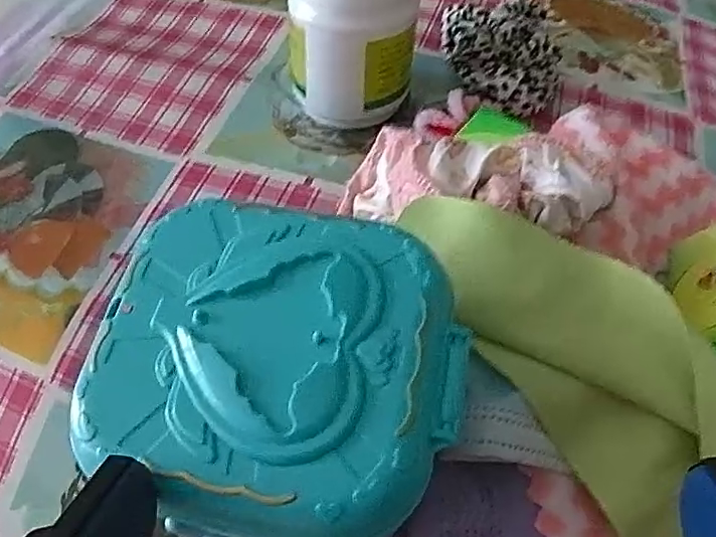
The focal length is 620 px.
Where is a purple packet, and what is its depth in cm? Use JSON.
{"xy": [480, 530], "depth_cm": 17.3}
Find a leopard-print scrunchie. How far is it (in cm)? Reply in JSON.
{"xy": [505, 59], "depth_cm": 29.5}
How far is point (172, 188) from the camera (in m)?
0.260
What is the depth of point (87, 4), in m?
0.334
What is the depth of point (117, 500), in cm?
9.2
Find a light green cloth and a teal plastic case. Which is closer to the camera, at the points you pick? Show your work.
Light green cloth: pixel (580, 339), depth ≈ 17.1 cm
Teal plastic case: pixel (269, 359), depth ≈ 12.4 cm
Compare the depths: 12.4 < 17.1
Closer to the camera: teal plastic case
